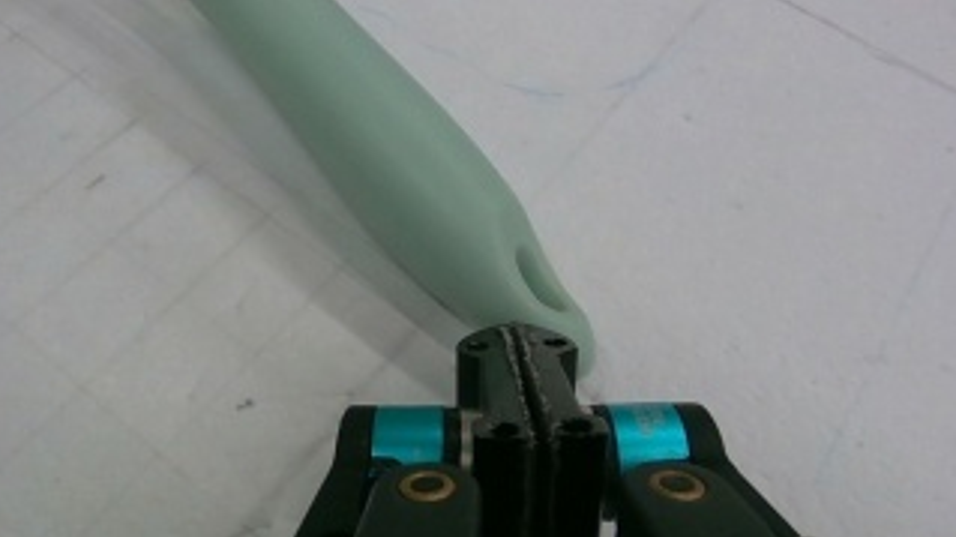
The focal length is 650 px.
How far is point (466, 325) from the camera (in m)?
0.125
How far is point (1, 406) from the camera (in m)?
0.116
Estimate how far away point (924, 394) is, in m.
0.126
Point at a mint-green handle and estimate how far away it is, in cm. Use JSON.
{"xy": [424, 190], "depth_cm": 11.9}
